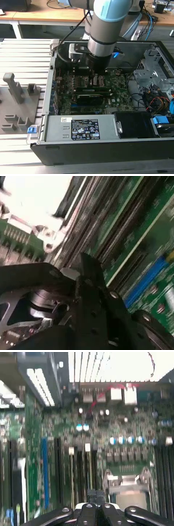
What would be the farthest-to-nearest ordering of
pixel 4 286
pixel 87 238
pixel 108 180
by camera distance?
pixel 87 238 > pixel 108 180 > pixel 4 286

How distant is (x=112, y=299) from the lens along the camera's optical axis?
0.124 metres

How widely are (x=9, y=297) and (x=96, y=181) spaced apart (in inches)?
4.35

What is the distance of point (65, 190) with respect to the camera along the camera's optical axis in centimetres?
16.7

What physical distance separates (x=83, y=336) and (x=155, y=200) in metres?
0.122

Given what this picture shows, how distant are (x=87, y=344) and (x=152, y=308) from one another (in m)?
0.107

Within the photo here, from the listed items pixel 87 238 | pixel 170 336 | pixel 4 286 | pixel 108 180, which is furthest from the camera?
pixel 87 238

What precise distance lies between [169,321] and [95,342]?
0.085m

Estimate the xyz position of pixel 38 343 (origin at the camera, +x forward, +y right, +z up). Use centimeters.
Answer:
(7.6, -1.6, -2.7)

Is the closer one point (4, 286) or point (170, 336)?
point (4, 286)

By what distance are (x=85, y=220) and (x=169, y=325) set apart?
0.314ft

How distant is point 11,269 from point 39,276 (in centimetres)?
1.4

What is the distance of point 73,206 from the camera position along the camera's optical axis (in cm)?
17.5

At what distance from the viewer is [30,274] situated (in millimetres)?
106

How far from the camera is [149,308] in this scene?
175 mm

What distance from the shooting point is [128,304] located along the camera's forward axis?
207 millimetres

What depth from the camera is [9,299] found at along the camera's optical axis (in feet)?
0.301

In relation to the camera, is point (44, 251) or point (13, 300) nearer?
point (13, 300)

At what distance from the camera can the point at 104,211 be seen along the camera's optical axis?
177mm

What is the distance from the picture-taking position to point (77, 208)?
17.6cm

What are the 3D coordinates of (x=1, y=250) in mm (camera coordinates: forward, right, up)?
(197, -74, 10)

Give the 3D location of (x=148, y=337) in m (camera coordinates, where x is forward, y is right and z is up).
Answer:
(0.097, 0.026, -0.031)

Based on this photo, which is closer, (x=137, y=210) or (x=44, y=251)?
(x=137, y=210)
